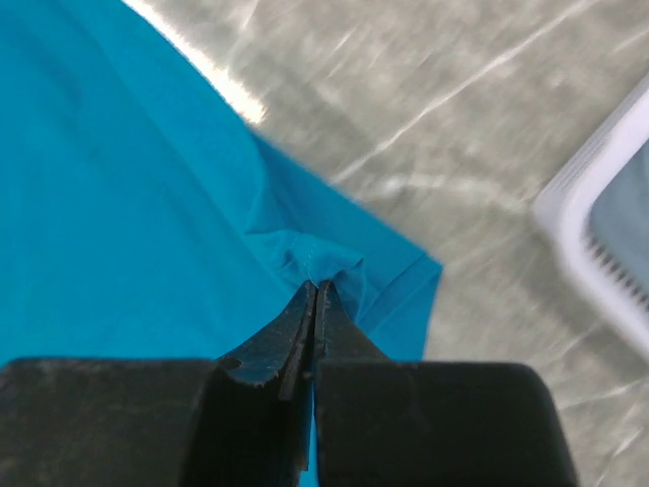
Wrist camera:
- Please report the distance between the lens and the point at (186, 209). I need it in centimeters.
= 28.2
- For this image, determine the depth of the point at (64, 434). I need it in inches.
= 1.2
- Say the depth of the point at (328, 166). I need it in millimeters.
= 288
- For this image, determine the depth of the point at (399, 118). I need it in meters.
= 0.286
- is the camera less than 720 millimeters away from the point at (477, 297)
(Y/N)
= Y
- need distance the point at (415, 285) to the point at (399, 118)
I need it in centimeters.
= 12.4
